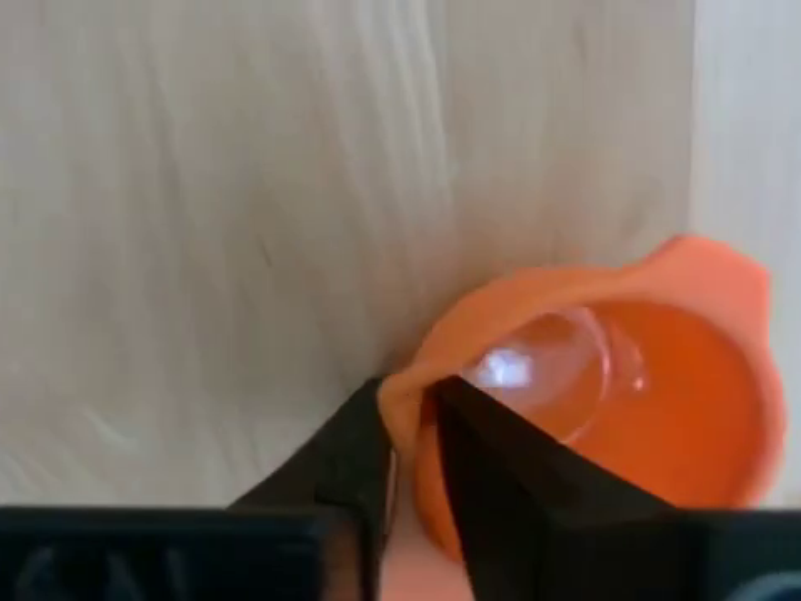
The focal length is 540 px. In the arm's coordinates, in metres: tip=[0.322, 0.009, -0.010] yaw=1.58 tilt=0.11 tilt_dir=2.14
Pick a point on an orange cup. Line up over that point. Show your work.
Orange cup: pixel (603, 401)
Spot straight below the gripper: (410, 396)
Gap right in the picture ≈ 0.040 m
Gap up in the picture ≈ -0.001 m
Picture right, in the arm's axes = (cos(yaw), sin(yaw)) = (cos(1.58), sin(1.58)) = (-0.009, 1.000)
Picture up, in the arm's axes = (-sin(yaw), cos(yaw)) = (-1.000, -0.009)
Move = gap right × picture right + gap up × picture up = 0.040 × (-0.009, 1.000) + (-0.001) × (-1.000, -0.009) = (0.001, 0.040) m
Target = tip + move = (0.322, 0.009) + (0.001, 0.040) = (0.323, 0.049) m
Length of the move = √(0.001² + 0.040²) = 0.040 m
Lined up to begin with (within 0.02 m)? 0.040 ≥ 0.02, so no
